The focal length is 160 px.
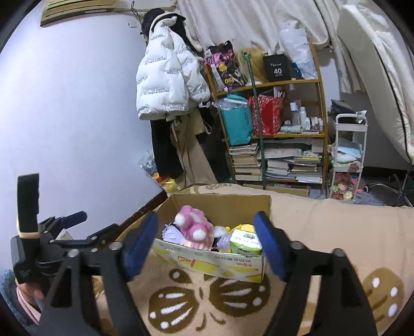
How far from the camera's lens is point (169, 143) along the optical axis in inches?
41.98

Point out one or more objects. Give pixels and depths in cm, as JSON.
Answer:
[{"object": "box", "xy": [215, 261], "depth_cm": 23.3}]

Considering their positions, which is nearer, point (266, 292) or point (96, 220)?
point (266, 292)

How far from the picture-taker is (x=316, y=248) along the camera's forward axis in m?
0.254

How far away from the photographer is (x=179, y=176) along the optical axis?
1.179 meters

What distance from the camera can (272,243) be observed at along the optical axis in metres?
0.079

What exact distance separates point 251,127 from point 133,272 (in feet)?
3.324

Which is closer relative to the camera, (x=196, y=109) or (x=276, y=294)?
(x=276, y=294)

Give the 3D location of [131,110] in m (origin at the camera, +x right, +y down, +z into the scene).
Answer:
(-0.591, -0.484, 1.107)

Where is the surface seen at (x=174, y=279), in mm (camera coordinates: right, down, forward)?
(-71, 239, 291)

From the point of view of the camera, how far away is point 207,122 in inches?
45.67

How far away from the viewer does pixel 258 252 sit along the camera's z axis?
205 millimetres

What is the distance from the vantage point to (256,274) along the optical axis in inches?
8.70

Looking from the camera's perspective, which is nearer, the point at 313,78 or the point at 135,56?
the point at 313,78

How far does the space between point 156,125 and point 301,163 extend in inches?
39.65

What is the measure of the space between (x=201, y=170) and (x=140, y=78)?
2.554 ft

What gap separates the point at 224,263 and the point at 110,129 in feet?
3.818

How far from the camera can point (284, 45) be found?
2.064 ft
